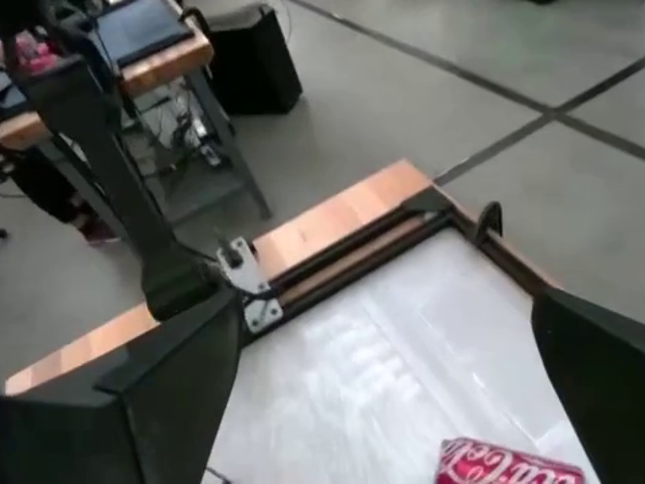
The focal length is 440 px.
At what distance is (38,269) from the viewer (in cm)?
242.6

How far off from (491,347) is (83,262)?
234.4 centimetres

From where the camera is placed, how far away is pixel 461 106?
241.5 cm

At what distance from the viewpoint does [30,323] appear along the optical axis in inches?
83.98

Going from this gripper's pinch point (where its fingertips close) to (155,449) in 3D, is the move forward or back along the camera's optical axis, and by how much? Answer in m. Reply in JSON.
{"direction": "back", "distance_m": 0.043}

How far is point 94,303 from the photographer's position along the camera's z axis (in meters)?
2.088

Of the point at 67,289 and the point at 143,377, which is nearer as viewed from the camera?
the point at 143,377

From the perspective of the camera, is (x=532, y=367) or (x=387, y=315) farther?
(x=387, y=315)

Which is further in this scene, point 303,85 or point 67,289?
point 303,85

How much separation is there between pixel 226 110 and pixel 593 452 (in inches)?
131.52

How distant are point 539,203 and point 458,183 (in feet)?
1.227

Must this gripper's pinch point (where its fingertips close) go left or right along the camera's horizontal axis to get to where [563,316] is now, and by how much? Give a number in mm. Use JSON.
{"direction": "right", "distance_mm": 36}

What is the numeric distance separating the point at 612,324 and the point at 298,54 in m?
3.899

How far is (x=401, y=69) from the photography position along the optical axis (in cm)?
294.8

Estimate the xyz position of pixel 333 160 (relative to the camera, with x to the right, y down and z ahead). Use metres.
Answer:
(0.067, -0.449, 2.408)

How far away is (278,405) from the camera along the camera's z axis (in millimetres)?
537

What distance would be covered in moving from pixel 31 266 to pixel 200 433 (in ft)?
9.376

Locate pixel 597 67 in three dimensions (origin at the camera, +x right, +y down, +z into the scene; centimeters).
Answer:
(152.4, -96.6, 230.1)

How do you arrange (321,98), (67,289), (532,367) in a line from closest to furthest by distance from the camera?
(532,367), (67,289), (321,98)

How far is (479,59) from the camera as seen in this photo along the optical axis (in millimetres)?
2733

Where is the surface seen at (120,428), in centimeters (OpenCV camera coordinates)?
(-2.6, 2.4, 5.7)

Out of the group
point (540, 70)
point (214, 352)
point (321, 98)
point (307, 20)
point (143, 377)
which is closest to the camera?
point (143, 377)

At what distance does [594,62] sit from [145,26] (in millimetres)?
2322

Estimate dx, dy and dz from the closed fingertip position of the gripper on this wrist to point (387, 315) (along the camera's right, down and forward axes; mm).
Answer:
(70, 79, 466)

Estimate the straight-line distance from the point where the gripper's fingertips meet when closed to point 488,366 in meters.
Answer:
0.433

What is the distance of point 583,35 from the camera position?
2580 mm

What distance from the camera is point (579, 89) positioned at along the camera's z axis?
220.1cm
